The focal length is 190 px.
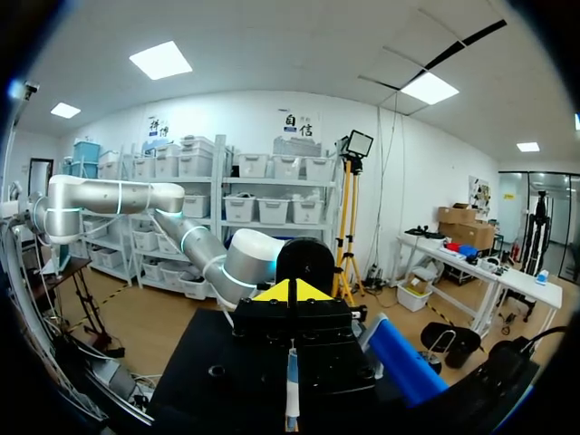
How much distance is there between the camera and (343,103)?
7.503 feet

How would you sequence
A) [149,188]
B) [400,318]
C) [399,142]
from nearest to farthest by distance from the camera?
[149,188]
[400,318]
[399,142]

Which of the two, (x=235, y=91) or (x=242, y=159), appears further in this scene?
(x=235, y=91)

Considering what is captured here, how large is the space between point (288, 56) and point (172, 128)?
5.827 feet

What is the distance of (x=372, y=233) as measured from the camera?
2.516m

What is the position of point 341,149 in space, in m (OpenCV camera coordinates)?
(0.430, -0.573, 1.644)

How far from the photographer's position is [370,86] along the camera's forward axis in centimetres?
186.0

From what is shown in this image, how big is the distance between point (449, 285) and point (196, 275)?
357.9 centimetres

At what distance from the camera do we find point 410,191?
2.544 meters

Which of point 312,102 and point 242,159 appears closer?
point 242,159

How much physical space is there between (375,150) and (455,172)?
197.2 centimetres

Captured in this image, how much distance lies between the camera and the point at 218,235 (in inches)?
70.10

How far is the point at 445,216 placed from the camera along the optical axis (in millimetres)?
2379

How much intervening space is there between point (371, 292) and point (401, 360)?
239.6 centimetres

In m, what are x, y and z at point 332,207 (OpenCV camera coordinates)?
(0.433, -0.055, 2.147)

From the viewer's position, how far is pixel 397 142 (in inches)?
96.07

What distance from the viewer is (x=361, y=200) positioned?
2.446 meters

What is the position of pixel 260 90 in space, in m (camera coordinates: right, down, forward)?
(-0.445, -1.619, 2.149)

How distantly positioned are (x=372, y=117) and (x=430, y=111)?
1002 mm

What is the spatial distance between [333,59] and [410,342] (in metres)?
2.826

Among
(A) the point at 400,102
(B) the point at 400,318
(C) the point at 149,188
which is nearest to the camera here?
(C) the point at 149,188

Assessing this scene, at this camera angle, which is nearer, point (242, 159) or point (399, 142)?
point (242, 159)

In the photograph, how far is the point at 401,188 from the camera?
2.517 m
